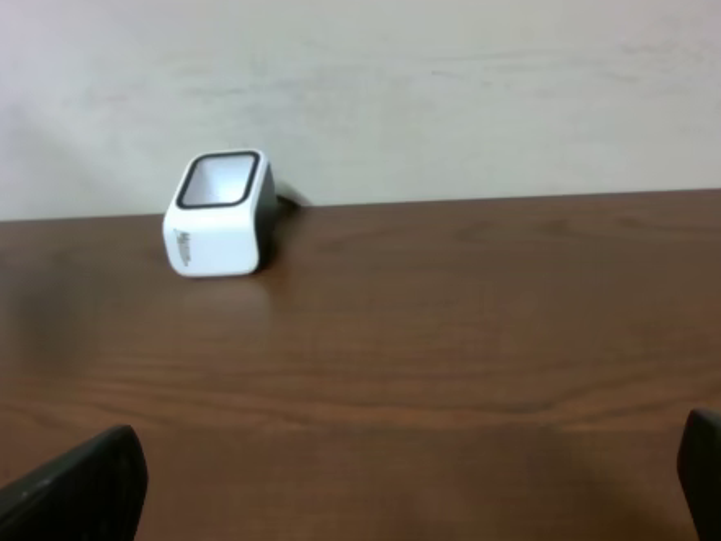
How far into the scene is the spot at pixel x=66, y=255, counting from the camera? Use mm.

598

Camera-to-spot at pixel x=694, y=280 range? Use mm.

408

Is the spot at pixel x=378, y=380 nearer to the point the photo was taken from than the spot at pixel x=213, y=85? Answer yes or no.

Yes.

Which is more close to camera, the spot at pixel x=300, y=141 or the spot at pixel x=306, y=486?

spot at pixel x=306, y=486

